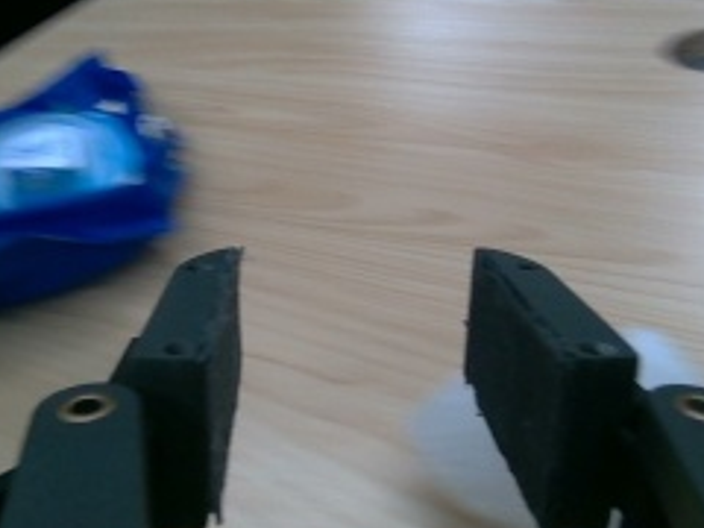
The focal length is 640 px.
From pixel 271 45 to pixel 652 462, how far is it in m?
0.43

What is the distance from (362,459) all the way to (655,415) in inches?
5.69

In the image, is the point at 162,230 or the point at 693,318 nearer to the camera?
the point at 693,318

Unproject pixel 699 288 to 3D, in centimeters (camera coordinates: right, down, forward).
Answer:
(12.2, 0.9, 23.4)

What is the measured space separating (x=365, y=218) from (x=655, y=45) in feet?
0.66

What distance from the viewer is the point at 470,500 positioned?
0.627 feet

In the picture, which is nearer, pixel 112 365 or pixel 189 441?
pixel 189 441

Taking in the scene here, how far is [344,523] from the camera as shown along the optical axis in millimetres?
191

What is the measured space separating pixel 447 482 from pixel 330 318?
81 mm

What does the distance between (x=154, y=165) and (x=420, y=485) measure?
0.18 meters

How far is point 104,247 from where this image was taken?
269 millimetres

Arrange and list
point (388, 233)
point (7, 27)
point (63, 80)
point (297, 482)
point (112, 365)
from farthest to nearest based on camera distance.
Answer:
point (7, 27), point (63, 80), point (388, 233), point (112, 365), point (297, 482)

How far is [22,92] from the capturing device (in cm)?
47.9

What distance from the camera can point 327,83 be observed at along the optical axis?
39.7cm

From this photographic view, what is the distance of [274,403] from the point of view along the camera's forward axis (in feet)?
0.74

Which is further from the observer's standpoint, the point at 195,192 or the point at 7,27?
the point at 7,27

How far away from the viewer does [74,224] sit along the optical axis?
264 millimetres

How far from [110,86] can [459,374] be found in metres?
0.28

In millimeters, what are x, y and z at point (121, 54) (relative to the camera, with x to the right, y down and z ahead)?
(-185, -169, 497)

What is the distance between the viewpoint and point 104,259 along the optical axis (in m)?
0.28

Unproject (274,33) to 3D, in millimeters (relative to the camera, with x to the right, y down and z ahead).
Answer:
(-58, -171, 468)

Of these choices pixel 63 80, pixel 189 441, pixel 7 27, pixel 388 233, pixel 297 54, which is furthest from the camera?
pixel 7 27

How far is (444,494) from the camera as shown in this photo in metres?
0.19
